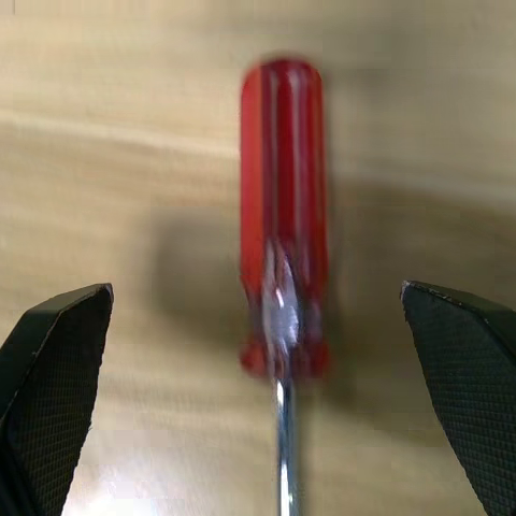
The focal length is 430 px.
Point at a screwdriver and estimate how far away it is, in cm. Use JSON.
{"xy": [285, 263], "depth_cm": 10.8}
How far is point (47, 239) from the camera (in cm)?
12.4
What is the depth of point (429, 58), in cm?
12.4
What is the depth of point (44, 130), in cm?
13.0
